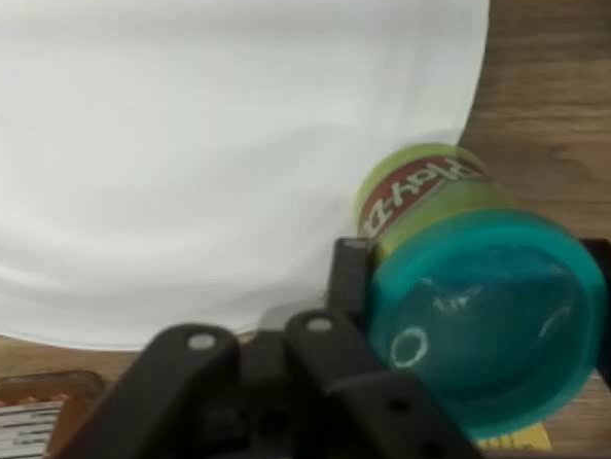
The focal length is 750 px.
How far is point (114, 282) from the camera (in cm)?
25.6
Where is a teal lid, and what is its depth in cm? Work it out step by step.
Pixel: (487, 321)
Opposite edges: (408, 241), (580, 386)
Span in the image = √((580 − 408)² + (386 − 241)²) = 225 px
Actual span ≈ 4.6 cm
Depth = focal length × actual span / span in the image = 750 × 4.6 / 225 = 15.3 cm
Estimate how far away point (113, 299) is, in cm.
25.5
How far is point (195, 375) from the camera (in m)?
0.108
